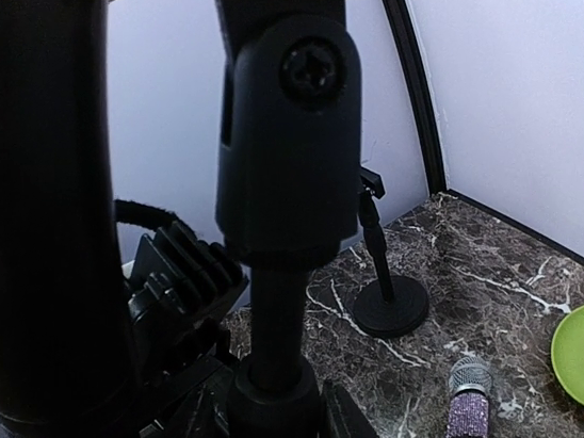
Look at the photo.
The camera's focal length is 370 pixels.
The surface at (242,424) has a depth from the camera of 3.1 inches.
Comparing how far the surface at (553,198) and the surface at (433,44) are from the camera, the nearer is the surface at (553,198).
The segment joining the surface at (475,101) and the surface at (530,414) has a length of 18.4 inches.
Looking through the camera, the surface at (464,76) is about 20.8 inches away.
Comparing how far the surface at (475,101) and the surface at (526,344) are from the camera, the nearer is the surface at (526,344).
